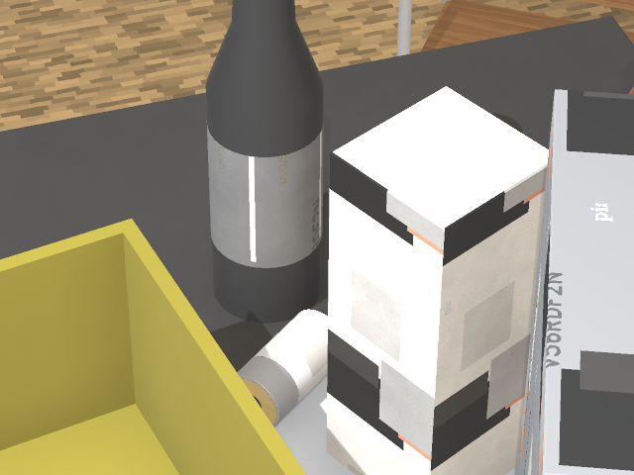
the box @ (432, 291) z distance from camera	0.937 meters
the battery @ (288, 365) distance from viewpoint	1.080 meters
viewer distance to the surface at (397, 391)	0.998 meters
depth of the surface at (152, 316)	1.021 meters
the surface at (336, 100) z distance from camera	1.301 meters
the surface at (130, 441) z-depth	1.080 meters
